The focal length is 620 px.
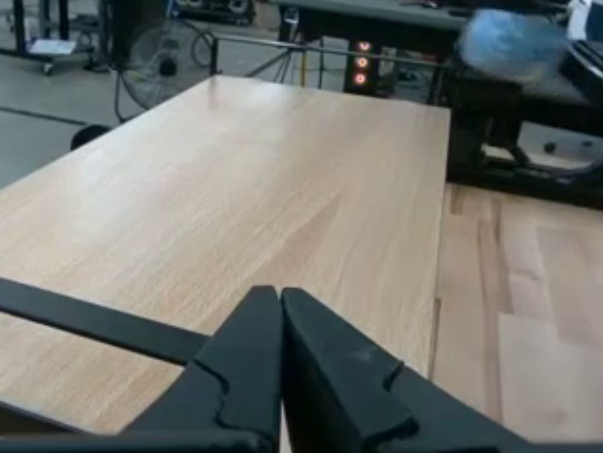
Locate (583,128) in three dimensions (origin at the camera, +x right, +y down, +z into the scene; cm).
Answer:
(32.4, -11.5, 75.3)

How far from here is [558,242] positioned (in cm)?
64.1

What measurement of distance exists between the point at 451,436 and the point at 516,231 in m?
0.624

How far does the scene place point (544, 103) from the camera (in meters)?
0.741

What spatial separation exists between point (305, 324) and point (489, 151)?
0.711m

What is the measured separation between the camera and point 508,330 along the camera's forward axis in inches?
19.54

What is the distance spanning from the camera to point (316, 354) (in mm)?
82

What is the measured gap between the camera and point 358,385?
73 millimetres

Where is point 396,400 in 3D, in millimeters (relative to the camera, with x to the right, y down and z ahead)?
(10, 19, 69)

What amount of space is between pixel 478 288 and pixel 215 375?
49.9 centimetres

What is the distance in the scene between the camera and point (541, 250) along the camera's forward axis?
62.1 centimetres

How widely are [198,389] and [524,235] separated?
620 millimetres

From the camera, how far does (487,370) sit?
44.8 cm

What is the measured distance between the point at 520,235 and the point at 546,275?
73mm

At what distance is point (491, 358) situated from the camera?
0.460 metres

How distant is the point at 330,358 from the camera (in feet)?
0.262

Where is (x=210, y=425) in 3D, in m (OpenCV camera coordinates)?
(-0.009, 0.020, 0.062)

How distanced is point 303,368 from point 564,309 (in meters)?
0.500
